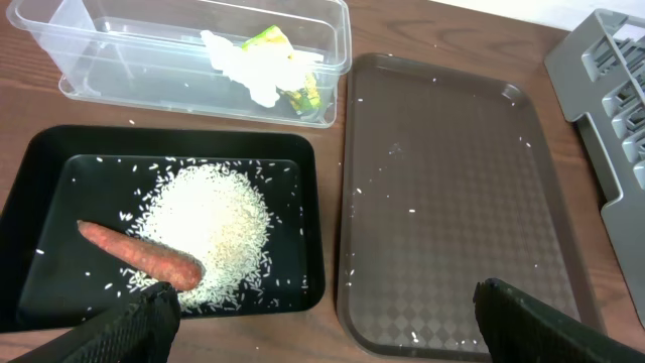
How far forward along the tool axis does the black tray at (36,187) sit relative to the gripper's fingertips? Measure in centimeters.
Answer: ~20.3 centimeters
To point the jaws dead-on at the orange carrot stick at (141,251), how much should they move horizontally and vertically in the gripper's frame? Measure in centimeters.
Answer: Left by 16.5 centimeters, down by 11.3 centimeters
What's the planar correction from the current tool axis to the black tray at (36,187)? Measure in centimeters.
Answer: Left by 27.5 centimeters, down by 6.8 centimeters
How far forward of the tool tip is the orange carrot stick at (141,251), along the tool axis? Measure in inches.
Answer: ~6.4 inches
